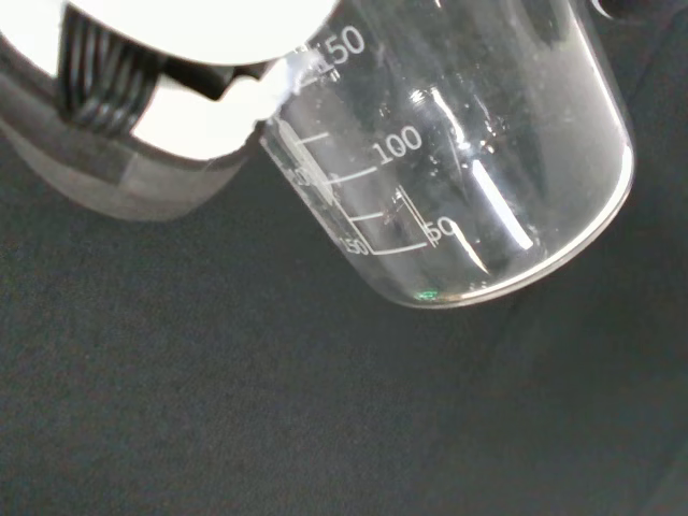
How much distance separates the camera from the spot at pixel (268,218)? Roughly is fine. Don't use digits. -> Thirty centimetres
Relative to the camera, is the spot at pixel (86,303) nearer than the spot at pixel (658,474)? -> Yep
Distance from camera: which is greater, the spot at pixel (355,350) or the spot at pixel (209,301)? -> The spot at pixel (355,350)
